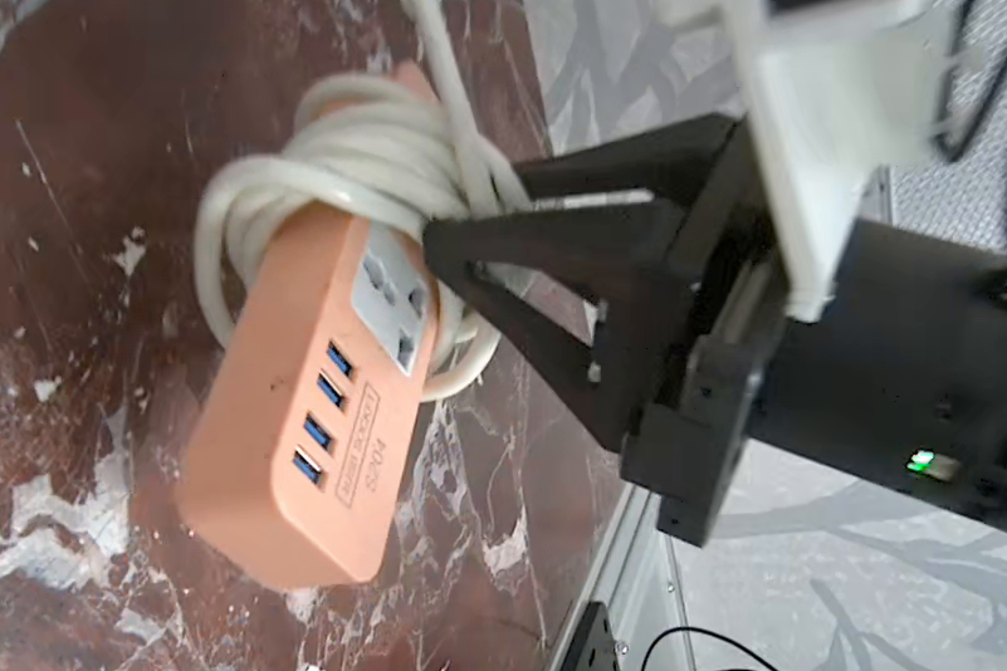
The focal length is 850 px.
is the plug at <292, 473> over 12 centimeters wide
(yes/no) No
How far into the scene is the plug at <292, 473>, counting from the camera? Around 20 centimeters
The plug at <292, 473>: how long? Around 10 centimeters
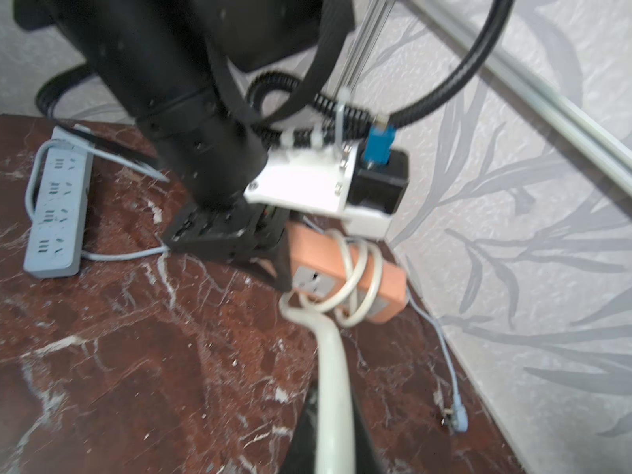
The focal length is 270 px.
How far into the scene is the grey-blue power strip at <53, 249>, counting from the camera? Around 33 centimeters
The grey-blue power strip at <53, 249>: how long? Around 19 centimeters
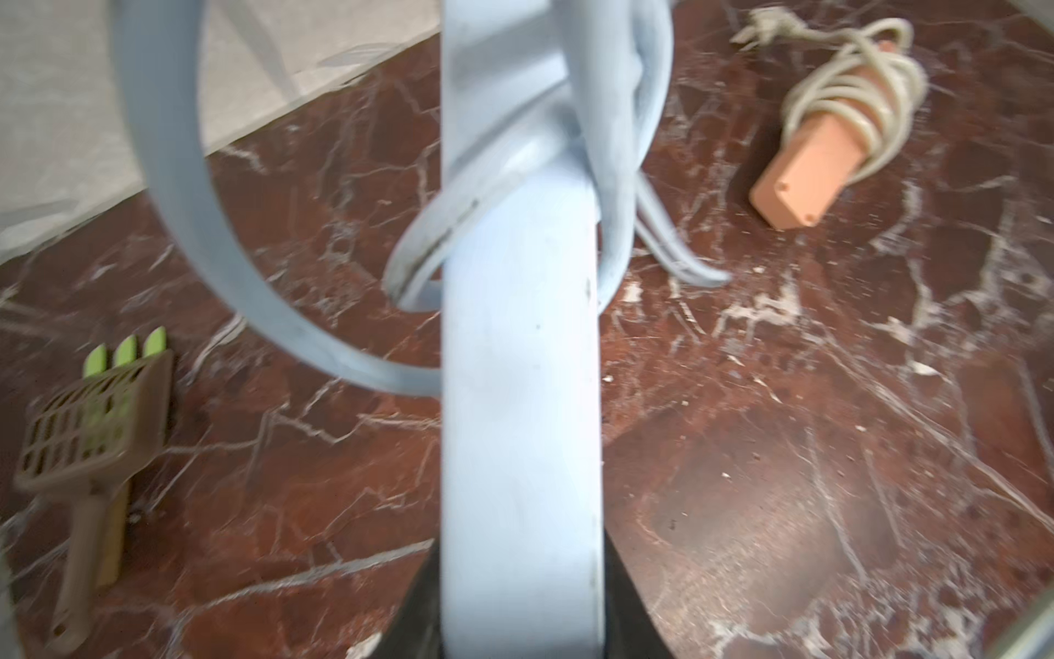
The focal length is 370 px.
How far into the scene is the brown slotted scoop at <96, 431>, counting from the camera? Around 28 centimeters
